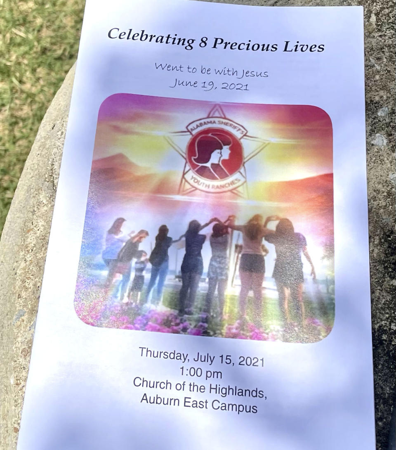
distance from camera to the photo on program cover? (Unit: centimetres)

approx. 25.7 cm

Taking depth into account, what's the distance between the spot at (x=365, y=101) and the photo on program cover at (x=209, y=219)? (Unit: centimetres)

approx. 9.2 cm

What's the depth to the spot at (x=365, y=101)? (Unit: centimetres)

approx. 26.8 cm

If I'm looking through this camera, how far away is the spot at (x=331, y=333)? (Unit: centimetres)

approx. 24.7 cm

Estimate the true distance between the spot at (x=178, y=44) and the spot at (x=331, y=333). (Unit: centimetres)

approx. 15.1 cm

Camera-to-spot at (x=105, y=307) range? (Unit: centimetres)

approx. 25.2 cm

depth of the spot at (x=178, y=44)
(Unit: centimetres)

approx. 27.7 cm

